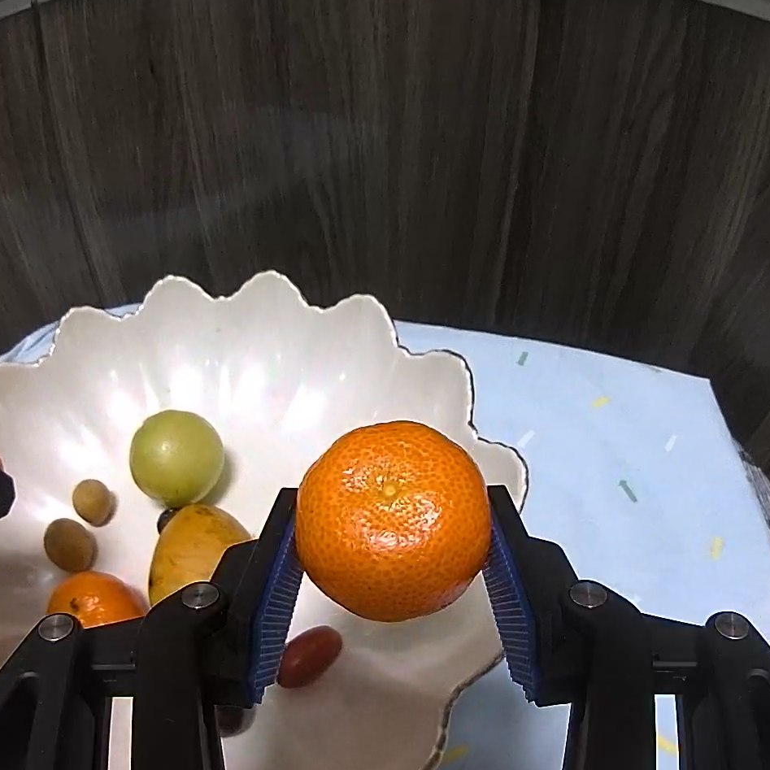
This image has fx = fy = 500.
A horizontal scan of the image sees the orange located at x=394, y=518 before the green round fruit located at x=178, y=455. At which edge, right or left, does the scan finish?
Left.
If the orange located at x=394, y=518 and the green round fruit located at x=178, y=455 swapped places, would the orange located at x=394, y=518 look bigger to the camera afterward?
No.
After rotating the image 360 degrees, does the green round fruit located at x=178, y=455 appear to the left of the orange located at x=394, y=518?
Yes.
